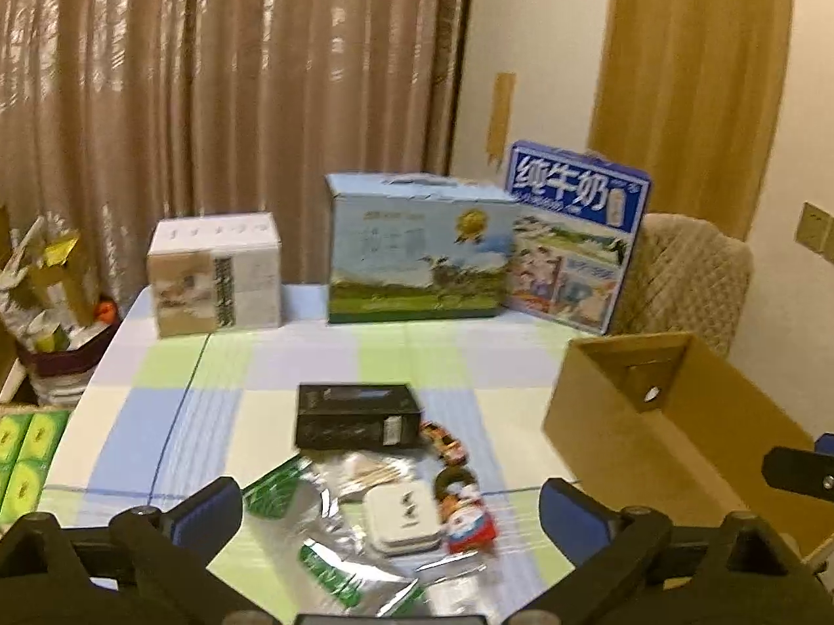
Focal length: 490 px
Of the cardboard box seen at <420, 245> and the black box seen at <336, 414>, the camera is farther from the cardboard box.
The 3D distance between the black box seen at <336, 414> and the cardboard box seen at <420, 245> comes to 31 cm.
